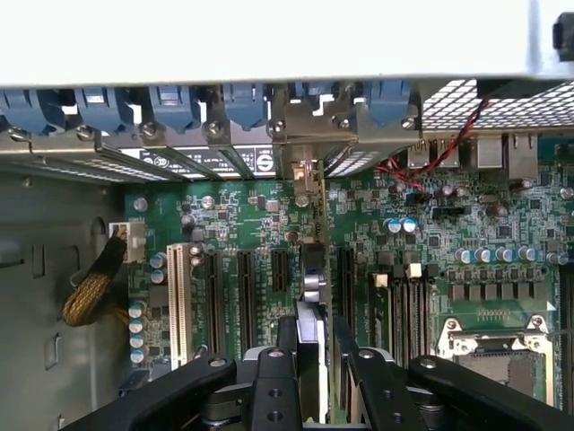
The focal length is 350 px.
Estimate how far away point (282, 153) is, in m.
0.132
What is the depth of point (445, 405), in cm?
9.4
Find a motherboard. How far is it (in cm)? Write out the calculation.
Location: (447, 271)
Edge pixels: (129, 273), (563, 273)
Size in pixels = 563 - 129 = 434 px
Real size ~ 27.5 cm
Distance = focal length * real size / size in pixels = 350 * 27.5 / 434 = 22.2 cm
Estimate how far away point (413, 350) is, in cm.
22.1
